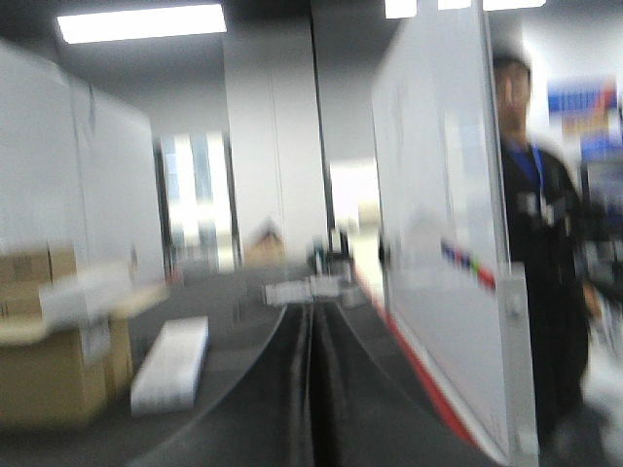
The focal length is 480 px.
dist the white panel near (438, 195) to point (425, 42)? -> approx. 13.3 in
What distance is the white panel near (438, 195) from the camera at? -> approx. 41.4 in
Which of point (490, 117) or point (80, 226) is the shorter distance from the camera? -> point (490, 117)
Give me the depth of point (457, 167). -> approx. 35.5 in
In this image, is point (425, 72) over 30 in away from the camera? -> yes
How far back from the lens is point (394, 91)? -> approx. 57.0 in
